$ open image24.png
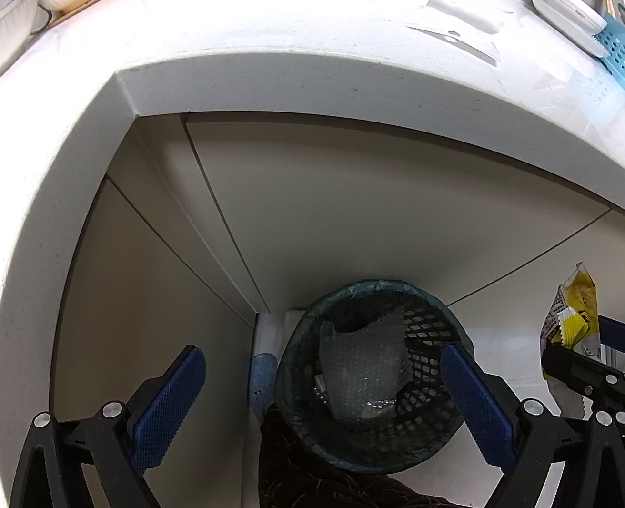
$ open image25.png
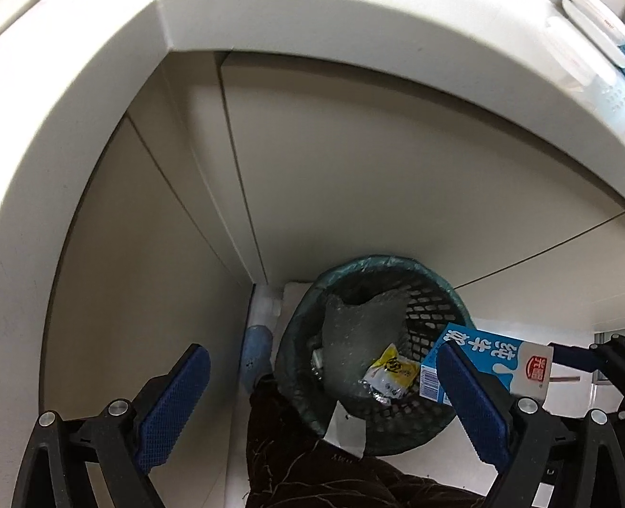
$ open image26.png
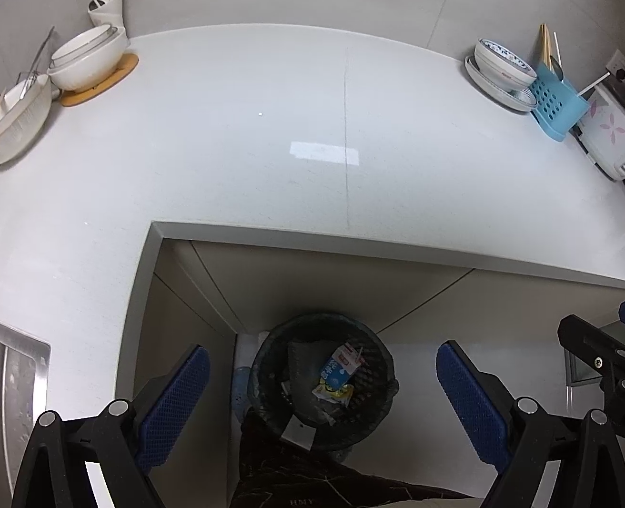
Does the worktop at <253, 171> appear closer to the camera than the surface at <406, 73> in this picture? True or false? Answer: true
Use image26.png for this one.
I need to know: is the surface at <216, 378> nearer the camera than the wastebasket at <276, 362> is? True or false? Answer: false
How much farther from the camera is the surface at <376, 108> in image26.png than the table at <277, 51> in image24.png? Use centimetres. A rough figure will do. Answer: 28 cm
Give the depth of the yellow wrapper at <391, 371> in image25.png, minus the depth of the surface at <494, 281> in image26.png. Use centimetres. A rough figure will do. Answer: 6 cm
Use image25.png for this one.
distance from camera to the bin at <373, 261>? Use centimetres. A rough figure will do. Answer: about 40 cm
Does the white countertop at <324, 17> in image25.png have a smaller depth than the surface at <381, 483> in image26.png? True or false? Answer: true
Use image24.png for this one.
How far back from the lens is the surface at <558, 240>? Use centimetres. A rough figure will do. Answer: about 25 cm
